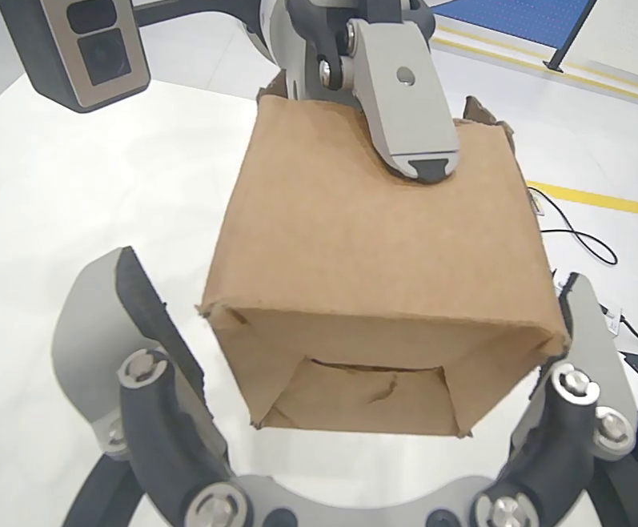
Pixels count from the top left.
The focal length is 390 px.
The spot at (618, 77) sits 111.8 inches from the camera.
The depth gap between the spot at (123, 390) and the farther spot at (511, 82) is 93.0 inches.
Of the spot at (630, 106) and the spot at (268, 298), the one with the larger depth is the spot at (630, 106).
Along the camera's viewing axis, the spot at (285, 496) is 2.5 inches out.
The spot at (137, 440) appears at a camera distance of 2.9 inches.
